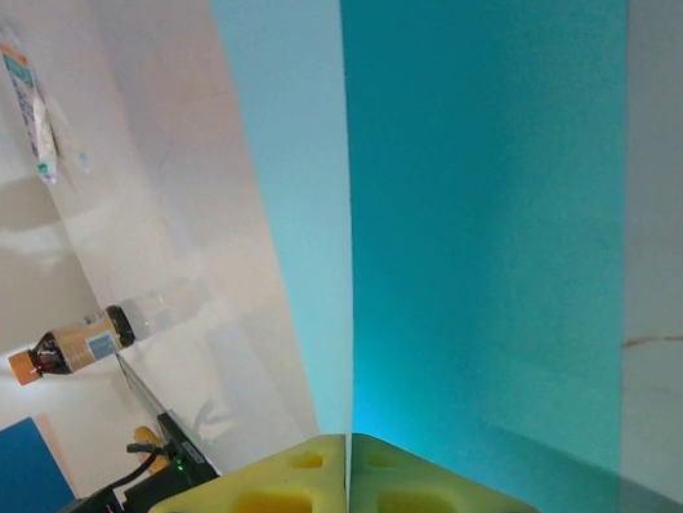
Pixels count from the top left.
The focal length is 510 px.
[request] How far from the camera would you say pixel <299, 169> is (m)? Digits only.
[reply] 0.125
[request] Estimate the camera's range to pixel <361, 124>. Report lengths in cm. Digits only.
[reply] 10.0
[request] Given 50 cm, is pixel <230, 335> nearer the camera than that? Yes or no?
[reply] yes
